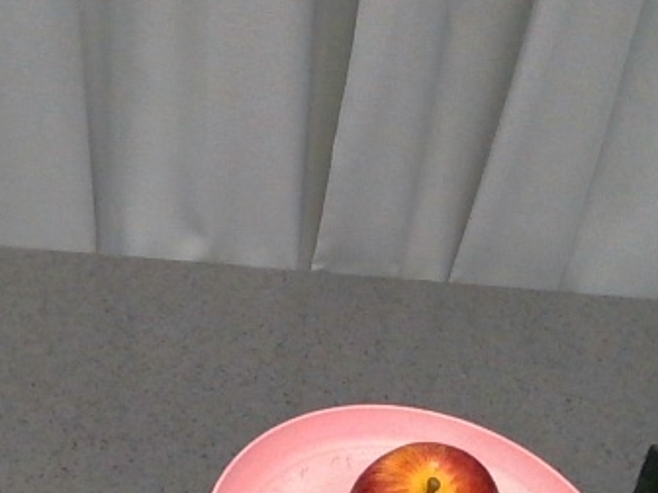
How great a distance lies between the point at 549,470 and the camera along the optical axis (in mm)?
479

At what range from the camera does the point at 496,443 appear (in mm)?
499

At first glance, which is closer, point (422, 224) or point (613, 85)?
point (613, 85)

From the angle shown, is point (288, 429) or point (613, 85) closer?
point (288, 429)

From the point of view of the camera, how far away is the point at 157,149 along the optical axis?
677 millimetres

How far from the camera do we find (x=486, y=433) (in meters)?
0.503

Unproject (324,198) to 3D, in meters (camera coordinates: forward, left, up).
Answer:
(0.705, 0.006, 0.041)

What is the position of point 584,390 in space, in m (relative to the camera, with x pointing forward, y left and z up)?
(0.616, -0.194, -0.111)

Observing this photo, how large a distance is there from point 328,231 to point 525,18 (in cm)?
22.8

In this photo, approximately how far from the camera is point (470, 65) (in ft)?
2.143

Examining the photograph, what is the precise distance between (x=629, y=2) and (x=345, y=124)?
0.221m

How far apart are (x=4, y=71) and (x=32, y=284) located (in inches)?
7.03

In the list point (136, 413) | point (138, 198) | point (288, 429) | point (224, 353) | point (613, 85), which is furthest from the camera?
point (138, 198)

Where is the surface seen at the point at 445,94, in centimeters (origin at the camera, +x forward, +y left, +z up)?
(66.4, -9.2, 12.1)

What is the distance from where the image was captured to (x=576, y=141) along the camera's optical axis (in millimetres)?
668

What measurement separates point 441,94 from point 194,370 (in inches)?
11.77

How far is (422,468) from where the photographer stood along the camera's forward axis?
15.60 inches

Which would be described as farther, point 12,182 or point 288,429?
point 12,182

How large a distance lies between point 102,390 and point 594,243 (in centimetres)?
45.5

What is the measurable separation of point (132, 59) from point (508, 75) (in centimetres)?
30.2

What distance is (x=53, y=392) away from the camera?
0.529m

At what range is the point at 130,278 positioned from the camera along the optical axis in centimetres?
68.1

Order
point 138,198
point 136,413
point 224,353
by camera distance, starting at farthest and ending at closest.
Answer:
1. point 138,198
2. point 224,353
3. point 136,413
